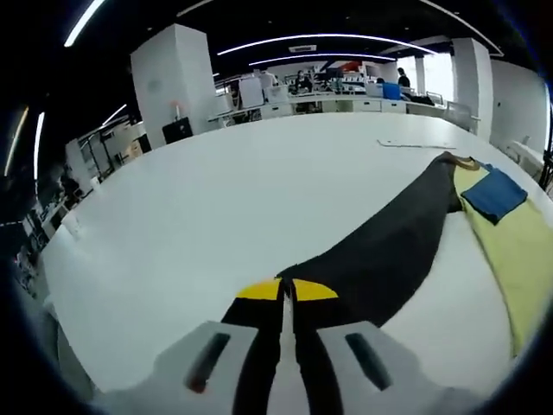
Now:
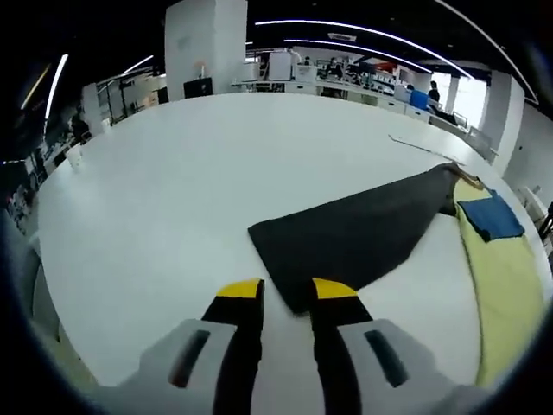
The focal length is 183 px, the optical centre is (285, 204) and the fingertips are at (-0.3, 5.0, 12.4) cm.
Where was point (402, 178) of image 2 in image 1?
[404, 188]
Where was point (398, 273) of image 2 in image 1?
[425, 288]
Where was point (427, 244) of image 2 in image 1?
[444, 249]
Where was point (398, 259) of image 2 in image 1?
[422, 275]
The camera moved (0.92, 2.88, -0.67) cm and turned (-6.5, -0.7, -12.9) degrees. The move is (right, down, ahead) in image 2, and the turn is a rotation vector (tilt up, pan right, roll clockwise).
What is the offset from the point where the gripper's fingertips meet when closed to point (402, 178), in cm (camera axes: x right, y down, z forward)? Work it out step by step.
Same point in image 1: (404, 188)
Lens distortion: too large to triangulate
Depth: about 25.6 cm
Right of the camera: about 19.4 cm
Down from the camera: about -4.2 cm
Offset = (right, down, depth) - fingertips = (19.4, -4.2, 25.6) - (-0.3, 5.0, 12.4) = (19.7, -9.2, 13.2) cm
Is that point where the fingertips would close? no
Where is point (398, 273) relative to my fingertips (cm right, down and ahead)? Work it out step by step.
Same point in image 1: (425, 288)
Lens distortion: too large to triangulate
Depth: about 13.4 cm
Right of the camera: about 10.3 cm
Down from the camera: about 6.3 cm
Offset = (right, down, depth) - fingertips = (10.3, 6.3, 13.4) - (-0.3, 5.0, 12.4) = (10.6, 1.3, 1.0) cm
Is that point where the fingertips would close? no
